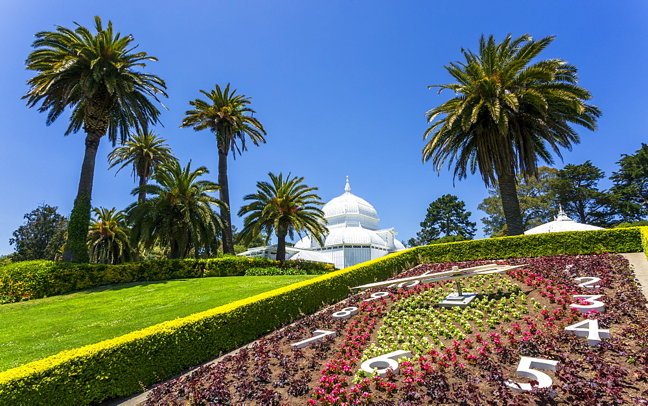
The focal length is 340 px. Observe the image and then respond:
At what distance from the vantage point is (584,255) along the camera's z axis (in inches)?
603

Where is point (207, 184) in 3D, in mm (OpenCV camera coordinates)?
(-8702, -1374, 25094)

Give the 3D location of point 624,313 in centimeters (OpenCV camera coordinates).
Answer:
(629, 231, 705)

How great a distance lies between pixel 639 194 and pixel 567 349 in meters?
56.8

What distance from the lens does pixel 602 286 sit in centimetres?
930

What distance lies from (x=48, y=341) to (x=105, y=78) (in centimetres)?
1698

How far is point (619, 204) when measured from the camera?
45.8 meters

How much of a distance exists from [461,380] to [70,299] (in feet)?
55.2

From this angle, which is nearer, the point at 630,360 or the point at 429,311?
the point at 630,360

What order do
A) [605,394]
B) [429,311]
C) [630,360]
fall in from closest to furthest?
[605,394], [630,360], [429,311]

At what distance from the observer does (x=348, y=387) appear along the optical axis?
5.77m

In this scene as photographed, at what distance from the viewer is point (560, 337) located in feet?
20.6

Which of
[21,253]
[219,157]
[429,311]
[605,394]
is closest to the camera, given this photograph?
[605,394]

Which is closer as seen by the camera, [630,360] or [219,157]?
[630,360]

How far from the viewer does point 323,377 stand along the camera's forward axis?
6.11 meters

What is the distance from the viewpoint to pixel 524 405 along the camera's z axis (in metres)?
4.50

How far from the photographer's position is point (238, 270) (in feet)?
74.0

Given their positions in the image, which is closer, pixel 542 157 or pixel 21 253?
pixel 542 157

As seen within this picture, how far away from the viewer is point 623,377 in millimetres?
4820

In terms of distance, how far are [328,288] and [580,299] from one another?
7.03 metres

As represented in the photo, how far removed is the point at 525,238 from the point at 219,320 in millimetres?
15958

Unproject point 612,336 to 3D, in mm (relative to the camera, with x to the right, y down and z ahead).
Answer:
(5279, 2435, 6168)

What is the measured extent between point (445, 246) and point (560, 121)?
30.9 feet
